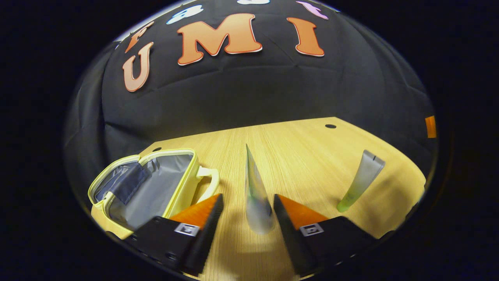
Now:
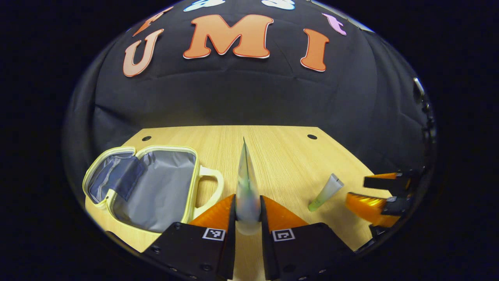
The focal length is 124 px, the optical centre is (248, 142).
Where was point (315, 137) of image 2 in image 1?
[334, 126]
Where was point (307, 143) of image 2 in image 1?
[326, 133]
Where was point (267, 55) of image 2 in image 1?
[260, 48]
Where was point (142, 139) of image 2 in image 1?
[153, 151]
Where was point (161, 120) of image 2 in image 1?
[171, 130]
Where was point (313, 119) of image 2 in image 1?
[327, 108]
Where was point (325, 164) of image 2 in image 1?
[351, 152]
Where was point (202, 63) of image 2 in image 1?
[198, 67]
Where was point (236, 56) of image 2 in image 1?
[229, 54]
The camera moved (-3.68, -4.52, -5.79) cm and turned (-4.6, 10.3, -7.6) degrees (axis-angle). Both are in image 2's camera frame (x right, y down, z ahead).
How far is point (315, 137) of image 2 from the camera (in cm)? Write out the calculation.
In image 1: (334, 126)
Lens distortion: too large to triangulate
Depth by eye ≈ 58.2 cm
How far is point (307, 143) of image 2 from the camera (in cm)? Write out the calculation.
In image 1: (326, 133)
Lens distortion: too large to triangulate
Depth by eye ≈ 52.0 cm
